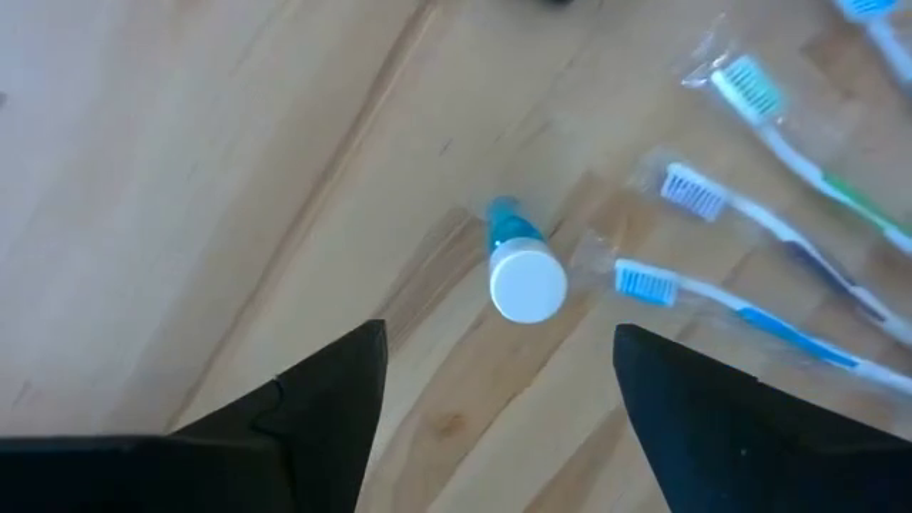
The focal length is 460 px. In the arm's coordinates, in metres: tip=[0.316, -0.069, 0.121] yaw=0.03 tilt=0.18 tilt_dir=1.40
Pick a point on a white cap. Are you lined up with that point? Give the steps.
White cap: at (527, 281)
Going straight down, the gripper lands at: (492, 312)
Offset right in the image: about 0.010 m
Offset up in the image: about 0.010 m
Image right, in the arm's axes = (cos(yaw), sin(yaw)) = (cos(0.03), sin(0.03)) = (1.000, 0.030)
Image up, in the arm's axes = (-sin(yaw), cos(yaw)) = (-0.030, 1.000)
Move = offset right * image right + offset up * image up = 0.010 * (1.000, 0.030) + 0.010 * (-0.030, 1.000) = (0.010, 0.010) m
Target = tip + move = (0.316, -0.069) + (0.010, 0.010) = (0.326, -0.059) m
Length of the move = sqrt(0.010^2 + 0.010^2) = 0.014 m
Lined up (within 0.02 m)? 0.014 < 0.02, so yes
